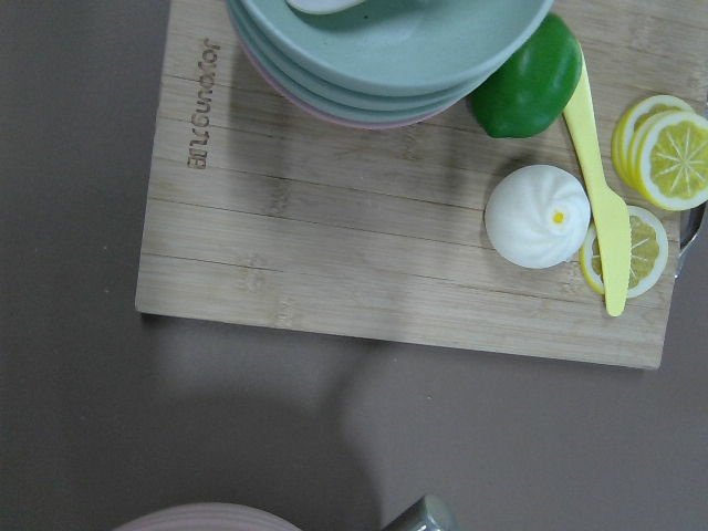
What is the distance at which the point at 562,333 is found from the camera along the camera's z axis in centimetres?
32.6

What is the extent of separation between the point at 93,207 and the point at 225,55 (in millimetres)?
115

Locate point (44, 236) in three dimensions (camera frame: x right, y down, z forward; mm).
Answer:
(-178, -16, 293)

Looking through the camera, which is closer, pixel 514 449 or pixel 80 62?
pixel 80 62

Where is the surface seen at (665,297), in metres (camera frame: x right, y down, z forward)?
(0.204, 0.022, 0.336)

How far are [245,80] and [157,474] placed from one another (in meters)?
0.240

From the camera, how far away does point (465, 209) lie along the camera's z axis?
309mm

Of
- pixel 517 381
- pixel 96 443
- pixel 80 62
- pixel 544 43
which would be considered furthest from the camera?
pixel 517 381

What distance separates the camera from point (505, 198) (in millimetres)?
291

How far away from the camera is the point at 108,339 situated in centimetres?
30.2

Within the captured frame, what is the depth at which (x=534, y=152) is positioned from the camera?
312 mm

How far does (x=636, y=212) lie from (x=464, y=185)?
114 millimetres

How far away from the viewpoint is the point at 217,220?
289 millimetres

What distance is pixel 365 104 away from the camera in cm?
20.5

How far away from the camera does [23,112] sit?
28.5 centimetres

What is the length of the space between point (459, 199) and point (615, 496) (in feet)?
0.785

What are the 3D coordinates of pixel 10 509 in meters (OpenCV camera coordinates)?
(-0.206, 0.147, 0.304)

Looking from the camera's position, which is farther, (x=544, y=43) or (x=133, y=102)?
(x=133, y=102)

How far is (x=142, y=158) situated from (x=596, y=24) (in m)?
0.286

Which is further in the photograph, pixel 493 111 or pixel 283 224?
pixel 283 224

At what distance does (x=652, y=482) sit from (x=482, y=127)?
28.0cm

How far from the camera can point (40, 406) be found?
30.1 centimetres

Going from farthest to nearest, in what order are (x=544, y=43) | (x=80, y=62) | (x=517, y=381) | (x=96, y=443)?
(x=517, y=381)
(x=96, y=443)
(x=80, y=62)
(x=544, y=43)
